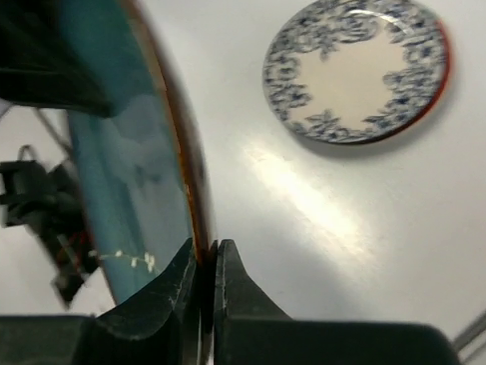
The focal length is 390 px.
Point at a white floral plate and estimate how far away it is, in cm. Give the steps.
Position in the image: (356, 65)
Edges: (262, 67), (449, 67)
Size in the image = 449 - 262 = 187 px
Actual size ≈ 22.5 cm
Distance from the camera = focal length × actual size / size in the image = 390 × 22.5 / 187 = 46.9 cm
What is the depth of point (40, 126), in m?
0.725
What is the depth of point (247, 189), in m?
0.540
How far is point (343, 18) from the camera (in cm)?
51.5
